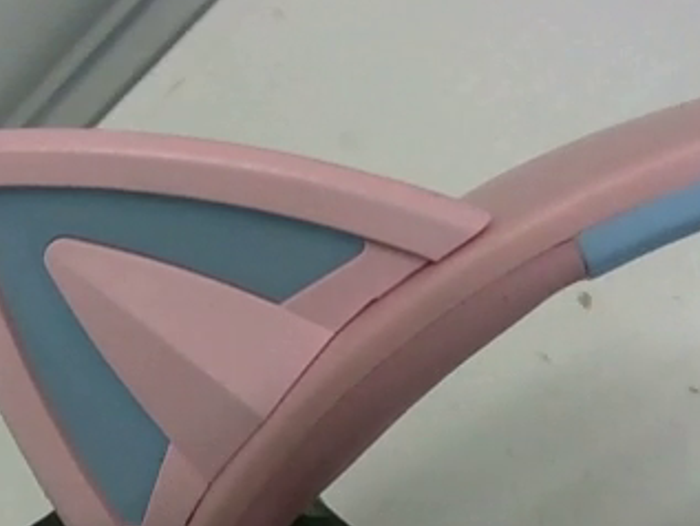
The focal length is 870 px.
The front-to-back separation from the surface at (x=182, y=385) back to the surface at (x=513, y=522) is 9.0 inches.
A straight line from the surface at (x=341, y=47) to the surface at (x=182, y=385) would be 12.1 inches long.
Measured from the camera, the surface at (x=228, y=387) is 3.1 inches away.
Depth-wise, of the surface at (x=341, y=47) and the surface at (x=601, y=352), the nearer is the surface at (x=601, y=352).
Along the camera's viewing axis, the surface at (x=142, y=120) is 15.7 inches out.
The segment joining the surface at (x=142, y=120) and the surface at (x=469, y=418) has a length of 7.9 inches.
